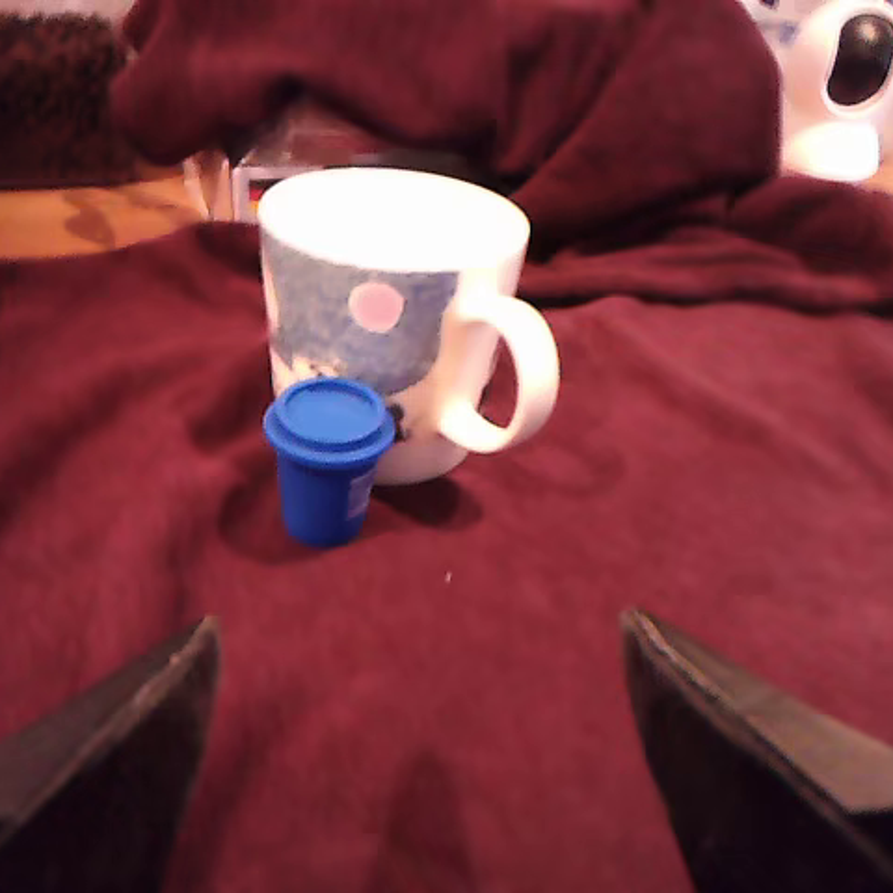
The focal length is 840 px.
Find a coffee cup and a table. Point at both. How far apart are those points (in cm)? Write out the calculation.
Coffee cup: at (380, 300), depth ≈ 23.1 cm
Table: at (713, 559), depth ≈ 25.6 cm
Gap across the image ≈ 12.5 cm
Depth gap = 25.6 − 23.1 = 2.5 cm
Total distance = √(gap across the image² + depth gap²) = √(12.5² + 2.5²) = 12.7 cm
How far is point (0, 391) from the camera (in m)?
0.293
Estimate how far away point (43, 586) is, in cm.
22.1
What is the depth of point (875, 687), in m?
0.220
